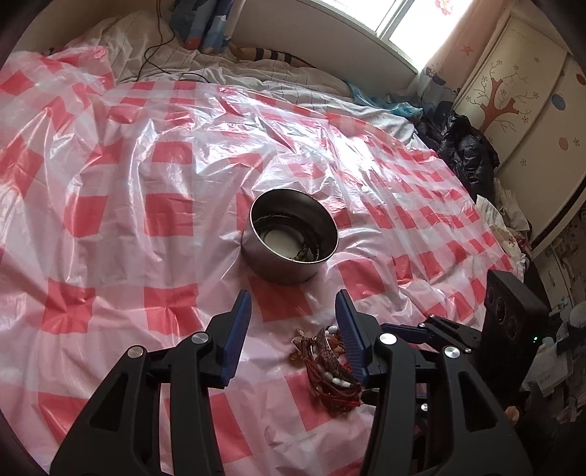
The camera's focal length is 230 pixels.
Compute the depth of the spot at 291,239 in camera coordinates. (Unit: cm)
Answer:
26.3
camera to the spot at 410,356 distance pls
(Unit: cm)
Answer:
6.3
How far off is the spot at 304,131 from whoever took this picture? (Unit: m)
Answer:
0.496
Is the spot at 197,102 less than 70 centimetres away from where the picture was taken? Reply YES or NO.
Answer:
YES
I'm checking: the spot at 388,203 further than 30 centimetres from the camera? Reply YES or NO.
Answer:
YES
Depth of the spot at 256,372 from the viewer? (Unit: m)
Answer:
0.152
